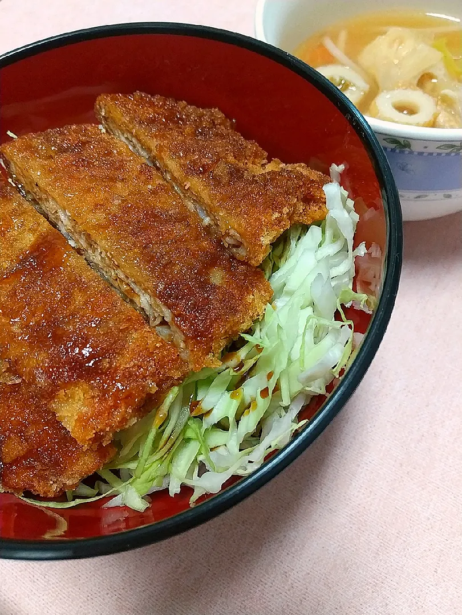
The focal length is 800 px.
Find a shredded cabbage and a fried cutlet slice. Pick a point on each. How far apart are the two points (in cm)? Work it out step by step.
Shredded cabbage: at (248, 374), depth ≈ 21.0 cm
Fried cutlet slice: at (217, 169), depth ≈ 22.2 cm
Offset in the image plane ≈ 5.7 cm
Depth offset = 22.2 - 21.0 = 1.2 cm
Straight-line distance = √(offset in the image plane² + depth offset²) = √(5.7² + 1.2²) = 5.8 cm
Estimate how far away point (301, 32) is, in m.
0.26
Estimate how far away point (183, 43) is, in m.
0.23
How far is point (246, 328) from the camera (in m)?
0.21
